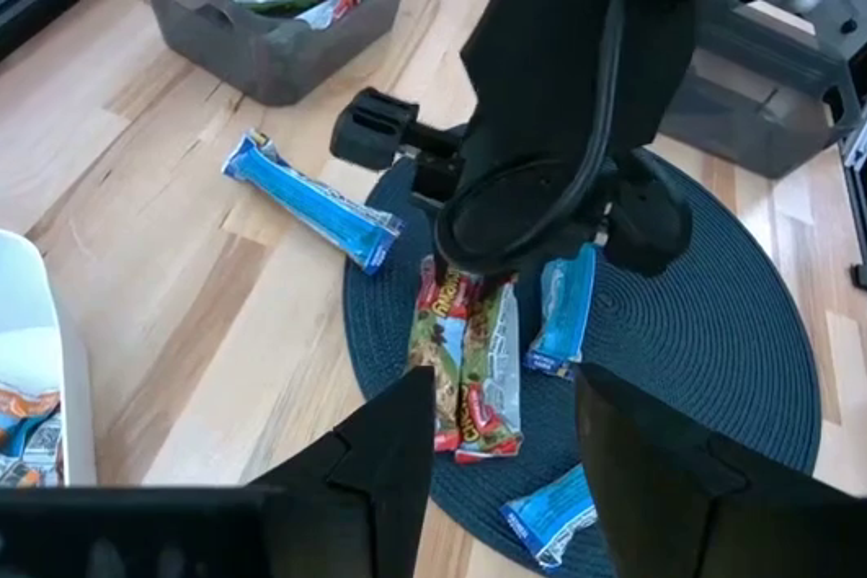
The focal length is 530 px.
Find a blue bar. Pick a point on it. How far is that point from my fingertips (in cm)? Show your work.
Where the fingertips would meet: at (510, 392), depth ≈ 11.0 cm
Blue bar: at (564, 311), depth ≈ 36.9 cm
Ahead = object depth - fingertip depth = 36.9 - 11.0 = 25.9 cm
Right of the fingertips ≈ 6.2 cm
Down from the fingertips ≈ -1.1 cm
Straight-line distance = √(ahead² + right² + down²) = √(25.9² + 6.2² + (-1.1)²) = 26.7 cm
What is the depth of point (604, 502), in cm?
8.9
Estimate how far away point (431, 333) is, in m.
0.328
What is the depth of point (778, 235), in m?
0.504
